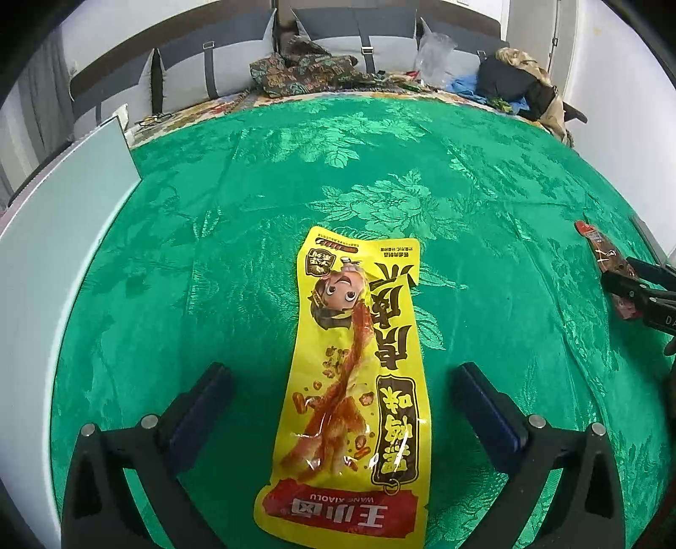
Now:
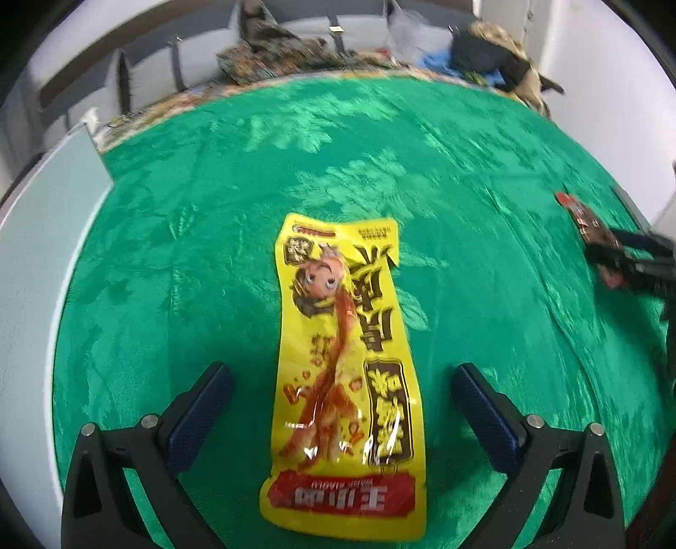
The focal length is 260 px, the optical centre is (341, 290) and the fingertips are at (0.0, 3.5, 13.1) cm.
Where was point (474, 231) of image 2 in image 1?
[494, 256]
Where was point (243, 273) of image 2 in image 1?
[262, 280]
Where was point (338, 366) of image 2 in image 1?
[350, 379]
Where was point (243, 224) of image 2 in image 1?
[266, 233]
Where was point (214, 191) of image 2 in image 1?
[240, 197]
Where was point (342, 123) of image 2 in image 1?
[369, 141]
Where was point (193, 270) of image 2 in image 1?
[212, 272]
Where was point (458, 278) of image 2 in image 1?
[476, 301]
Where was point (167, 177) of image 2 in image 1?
[194, 179]
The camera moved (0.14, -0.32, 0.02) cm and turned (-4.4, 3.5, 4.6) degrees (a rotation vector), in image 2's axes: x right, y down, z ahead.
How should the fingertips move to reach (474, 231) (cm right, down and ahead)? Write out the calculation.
Match in image 1: (494, 256)
Lens distortion: too large to triangulate
Depth ~ 15.8 cm
Right of the camera ~ 9.1 cm
Down from the camera ~ -4.0 cm
From the fingertips = (right, down, depth) - fingertips = (9.1, -4.0, 15.8) - (0.0, 3.5, 13.1) = (9.1, -7.5, 2.7) cm
Between the fingers? no
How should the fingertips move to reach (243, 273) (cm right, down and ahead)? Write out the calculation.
Match in image 1: (262, 280)
Lens distortion: small
Corrected for the turn = (262, 280) rotated by (4.4, -3.5, -4.6) degrees = (242, 267)
Parallax in y = 267 - 273 = -6 px, too small to triangulate
Depth ~ 14.1 cm
Right of the camera ~ -5.6 cm
Down from the camera ~ -1.0 cm
From the fingertips = (right, down, depth) - fingertips = (-5.6, -1.0, 14.1) - (0.0, 3.5, 13.1) = (-5.6, -4.5, 1.0) cm
Between the fingers? no
